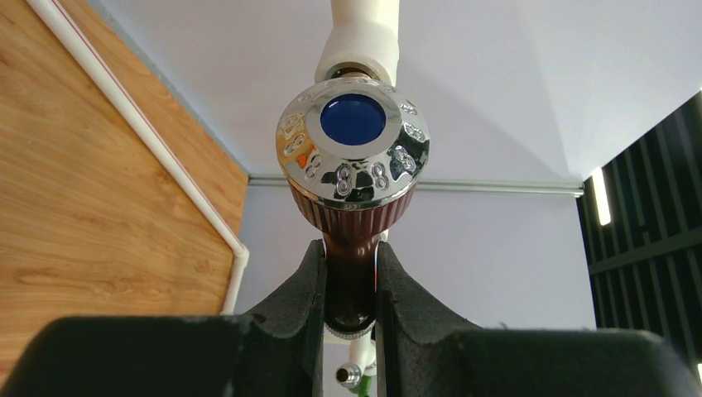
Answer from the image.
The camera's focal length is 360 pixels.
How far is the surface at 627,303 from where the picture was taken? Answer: 2537 mm
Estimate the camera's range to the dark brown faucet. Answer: 89 mm
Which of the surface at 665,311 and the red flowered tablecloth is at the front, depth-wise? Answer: not in this picture
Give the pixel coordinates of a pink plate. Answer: not in the image
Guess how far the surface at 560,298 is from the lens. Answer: 925 mm
